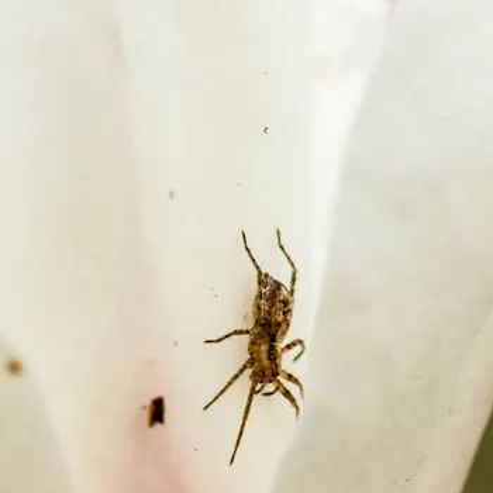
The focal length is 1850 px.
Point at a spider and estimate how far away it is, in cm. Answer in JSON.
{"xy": [265, 340], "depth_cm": 9.8}
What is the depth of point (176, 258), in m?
0.086
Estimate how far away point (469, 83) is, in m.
0.079
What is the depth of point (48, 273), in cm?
8.2
